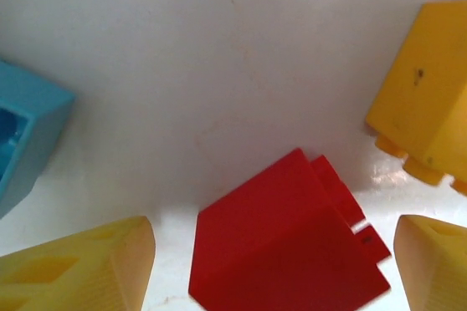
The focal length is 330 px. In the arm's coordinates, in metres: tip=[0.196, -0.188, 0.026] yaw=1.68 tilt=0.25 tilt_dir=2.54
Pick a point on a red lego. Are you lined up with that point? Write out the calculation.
Red lego: pixel (278, 248)
Going straight down, the gripper lands at: (273, 233)
Error right in the image ≈ -0.003 m
Error up in the image ≈ 0.009 m (measured in the arm's xy plane; from this camera angle, the point appears below the landing spot)
Image right, in the arm's axes = (cos(yaw), sin(yaw)) = (cos(1.68), sin(1.68)) = (-0.109, 0.994)
Image up, in the arm's axes = (-sin(yaw), cos(yaw)) = (-0.994, -0.109)
Move = error right * image right + error up * image up = -0.003 * (-0.109, 0.994) + 0.009 * (-0.994, -0.109) = (-0.009, -0.004) m
New position = tip + move = (0.196, -0.188) + (-0.009, -0.004) = (0.187, -0.192) m
Length of the move = sqrt((-0.009)^2 + (-0.004)^2) = 0.010 m
Lined up (within 0.02 m)? 0.010 < 0.02, so yes
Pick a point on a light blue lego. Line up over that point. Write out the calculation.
Light blue lego: pixel (36, 106)
Going straight down, the gripper lands at: (273, 233)
Error right in the image ≈ -0.053 m
Error up in the image ≈ 0.041 m
Image right, in the arm's axes = (cos(yaw), sin(yaw)) = (cos(1.68), sin(1.68)) = (-0.109, 0.994)
Image up, in the arm's axes = (-sin(yaw), cos(yaw)) = (-0.994, -0.109)
Move = error right * image right + error up * image up = -0.053 * (-0.109, 0.994) + 0.041 * (-0.994, -0.109) = (-0.035, -0.057) m
New position = tip + move = (0.196, -0.188) + (-0.035, -0.057) = (0.161, -0.245) m
Length of the move = sqrt((-0.035)^2 + (-0.057)^2) = 0.067 m
Lined up to begin with (within 0.02 m)? 0.067 >= 0.02, so no
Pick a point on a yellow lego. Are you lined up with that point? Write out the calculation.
Yellow lego: pixel (454, 104)
Going straight down, the gripper lands at: (273, 233)
Error right in the image ≈ 0.035 m
Error up in the image ≈ 0.040 m
Image right, in the arm's axes = (cos(yaw), sin(yaw)) = (cos(1.68), sin(1.68)) = (-0.109, 0.994)
Image up, in the arm's axes = (-sin(yaw), cos(yaw)) = (-0.994, -0.109)
Move = error right * image right + error up * image up = 0.035 * (-0.109, 0.994) + 0.040 * (-0.994, -0.109) = (-0.044, 0.030) m
New position = tip + move = (0.196, -0.188) + (-0.044, 0.030) = (0.152, -0.158) m
Length of the move = sqrt((-0.044)^2 + 0.030^2) = 0.053 m
Lined up (within 0.02 m)? 0.053 >= 0.02, so no
